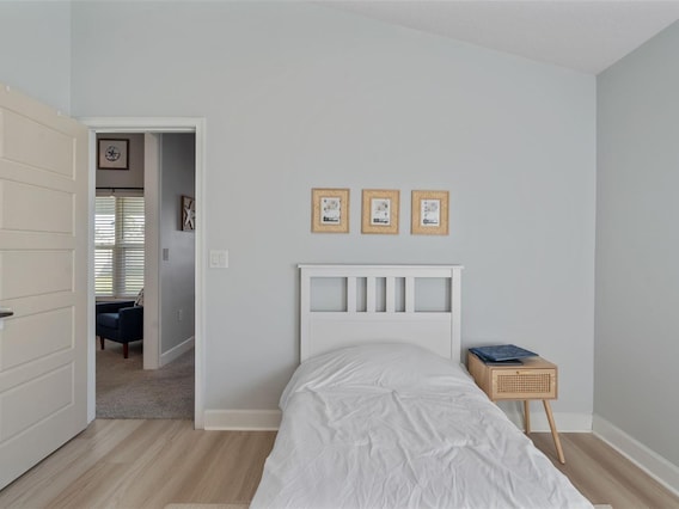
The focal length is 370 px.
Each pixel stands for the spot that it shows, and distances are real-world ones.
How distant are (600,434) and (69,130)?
3.96 meters

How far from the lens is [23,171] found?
2.03m

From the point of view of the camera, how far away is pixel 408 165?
2512 mm

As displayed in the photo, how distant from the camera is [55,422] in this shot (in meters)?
2.28

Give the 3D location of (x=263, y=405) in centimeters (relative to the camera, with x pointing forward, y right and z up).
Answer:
(252, -51, -102)

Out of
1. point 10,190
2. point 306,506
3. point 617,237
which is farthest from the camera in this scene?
point 617,237

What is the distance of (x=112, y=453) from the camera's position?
2.25 meters

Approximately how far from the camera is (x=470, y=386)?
1.98 m

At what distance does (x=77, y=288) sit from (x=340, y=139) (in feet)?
6.52

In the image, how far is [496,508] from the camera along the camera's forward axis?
1.11 meters

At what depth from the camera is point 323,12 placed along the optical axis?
8.23 feet

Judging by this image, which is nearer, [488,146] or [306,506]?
[306,506]

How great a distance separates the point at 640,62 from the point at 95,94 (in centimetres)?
344

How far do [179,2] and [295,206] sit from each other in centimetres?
157

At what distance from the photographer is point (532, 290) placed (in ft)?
8.30

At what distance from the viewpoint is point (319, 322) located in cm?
246

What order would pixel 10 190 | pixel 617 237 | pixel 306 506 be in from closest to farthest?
pixel 306 506, pixel 10 190, pixel 617 237

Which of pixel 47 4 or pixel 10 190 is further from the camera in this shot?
pixel 47 4

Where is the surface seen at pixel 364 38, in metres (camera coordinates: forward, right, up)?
(2.51, 0.17, 1.45)

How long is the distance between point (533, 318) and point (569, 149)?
1.17 metres

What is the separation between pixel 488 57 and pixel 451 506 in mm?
2595

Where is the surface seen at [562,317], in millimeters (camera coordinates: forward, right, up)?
(2534, 1531, -431)

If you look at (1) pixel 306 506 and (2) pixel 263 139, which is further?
(2) pixel 263 139
